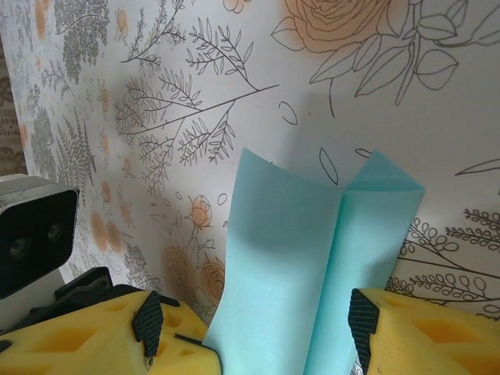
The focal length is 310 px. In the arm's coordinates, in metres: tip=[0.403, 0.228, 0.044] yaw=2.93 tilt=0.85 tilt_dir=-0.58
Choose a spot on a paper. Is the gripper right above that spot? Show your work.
Paper: pixel (312, 258)
Spot straight below the gripper: (282, 289)
Offset right in the image ≈ 0.008 m
Offset up in the image ≈ 0.012 m
Image right, in the arm's axes = (cos(yaw), sin(yaw)) = (cos(2.93), sin(2.93)) = (-0.978, 0.210)
Image up, in the arm's axes = (-sin(yaw), cos(yaw)) = (-0.210, -0.978)
Move = offset right × image right + offset up × image up = 0.008 × (-0.978, 0.210) + 0.012 × (-0.210, -0.978) = (-0.010, -0.010) m
Goal = tip + move = (0.403, 0.228) + (-0.010, -0.010) = (0.393, 0.218) m
Distance to move = √((-0.010)² + (-0.010)²) = 0.014 m
Lined up (within 0.02 m)? 0.014 < 0.02, so yes
